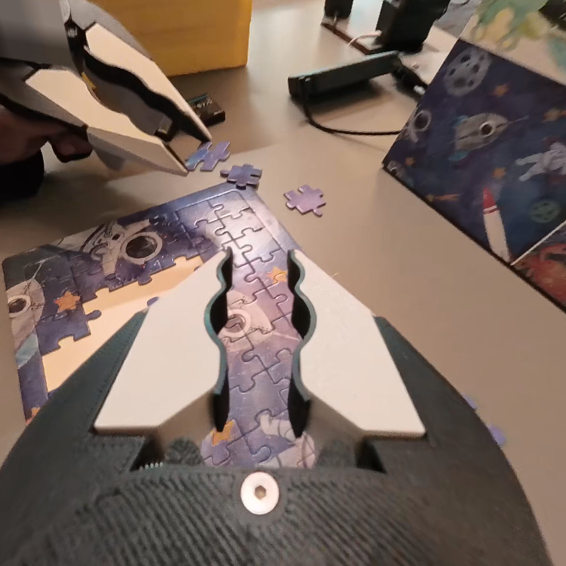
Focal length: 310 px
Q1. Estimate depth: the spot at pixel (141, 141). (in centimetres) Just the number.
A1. 19.3

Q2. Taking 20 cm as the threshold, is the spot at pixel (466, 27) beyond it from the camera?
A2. yes

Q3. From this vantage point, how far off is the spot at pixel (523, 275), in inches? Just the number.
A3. 10.2

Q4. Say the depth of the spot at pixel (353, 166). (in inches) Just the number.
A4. 12.7

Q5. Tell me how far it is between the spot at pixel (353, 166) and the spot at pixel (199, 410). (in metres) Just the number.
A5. 0.309

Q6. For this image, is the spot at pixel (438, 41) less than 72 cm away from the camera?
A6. yes

